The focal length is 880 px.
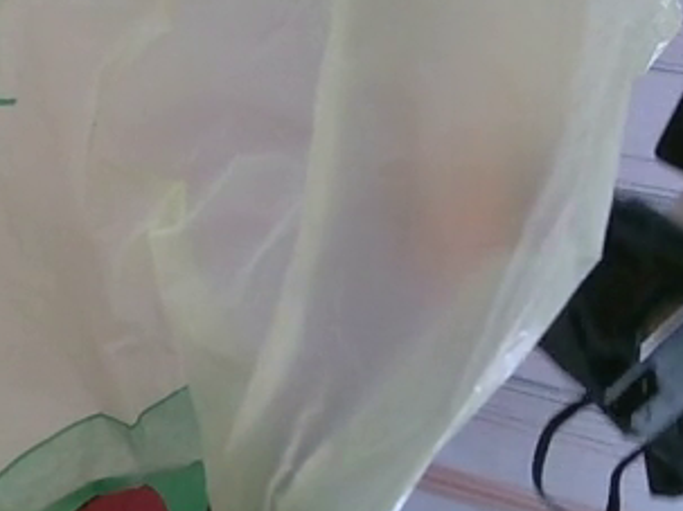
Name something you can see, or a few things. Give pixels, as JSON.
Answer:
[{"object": "film", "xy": [294, 401]}]

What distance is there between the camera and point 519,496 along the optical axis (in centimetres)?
85.2

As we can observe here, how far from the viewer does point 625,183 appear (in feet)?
2.481

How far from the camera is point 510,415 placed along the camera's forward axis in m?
0.833

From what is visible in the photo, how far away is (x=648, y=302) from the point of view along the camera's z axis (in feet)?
1.027

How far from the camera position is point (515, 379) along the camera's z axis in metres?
0.822

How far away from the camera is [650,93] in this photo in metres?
0.728
